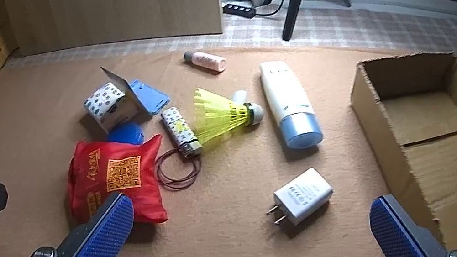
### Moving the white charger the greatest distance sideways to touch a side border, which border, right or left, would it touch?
left

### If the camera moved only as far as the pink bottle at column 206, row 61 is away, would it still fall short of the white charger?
no

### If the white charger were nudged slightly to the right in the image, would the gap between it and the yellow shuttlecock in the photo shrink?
no

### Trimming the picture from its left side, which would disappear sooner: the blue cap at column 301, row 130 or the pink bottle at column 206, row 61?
the pink bottle

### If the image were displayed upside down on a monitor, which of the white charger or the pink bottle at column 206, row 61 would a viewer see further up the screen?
the white charger

